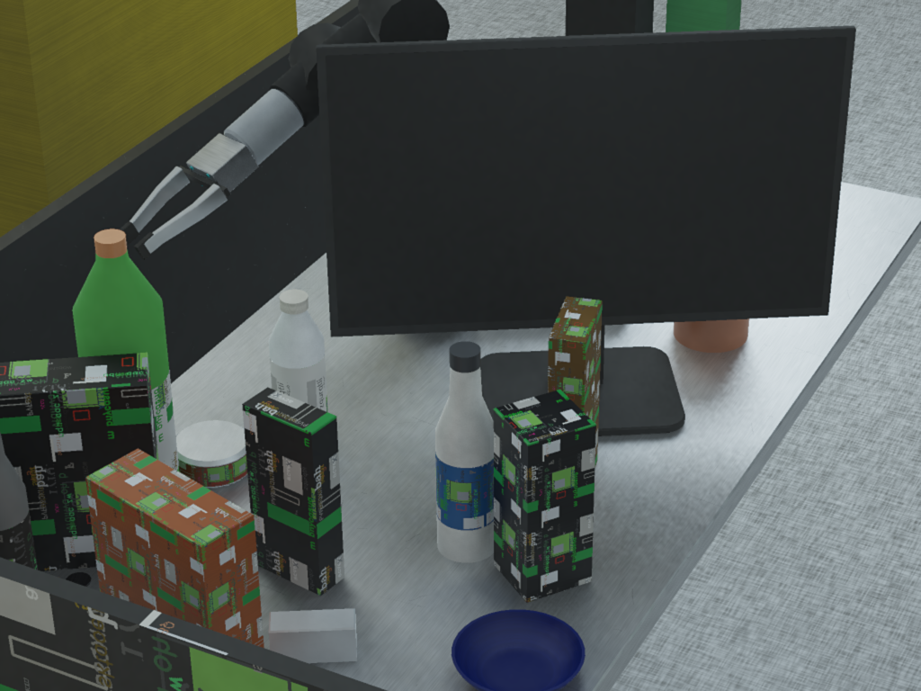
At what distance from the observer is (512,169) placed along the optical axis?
7.074 feet

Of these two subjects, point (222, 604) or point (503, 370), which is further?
point (503, 370)

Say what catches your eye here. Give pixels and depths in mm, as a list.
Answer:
- box [294,489]: 1963 mm

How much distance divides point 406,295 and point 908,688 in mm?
1035

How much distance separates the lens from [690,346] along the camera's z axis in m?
2.40

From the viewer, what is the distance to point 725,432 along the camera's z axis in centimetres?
224.8

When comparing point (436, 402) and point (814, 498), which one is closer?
point (436, 402)

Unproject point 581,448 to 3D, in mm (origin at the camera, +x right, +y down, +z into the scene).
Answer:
(113, 97, 1935)

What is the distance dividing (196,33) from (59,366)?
1.57 metres

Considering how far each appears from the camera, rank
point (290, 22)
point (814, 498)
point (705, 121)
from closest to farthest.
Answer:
point (705, 121) < point (814, 498) < point (290, 22)

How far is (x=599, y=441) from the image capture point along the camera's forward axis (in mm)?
2236

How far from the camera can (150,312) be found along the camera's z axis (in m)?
2.01

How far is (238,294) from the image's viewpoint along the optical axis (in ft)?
9.35

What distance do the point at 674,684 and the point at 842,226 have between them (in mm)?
673

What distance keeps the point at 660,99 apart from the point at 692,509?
16.69 inches

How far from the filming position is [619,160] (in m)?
2.16

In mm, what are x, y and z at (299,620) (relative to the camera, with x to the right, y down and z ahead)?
(-150, 255, 1916)

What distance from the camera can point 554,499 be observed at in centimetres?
195.0
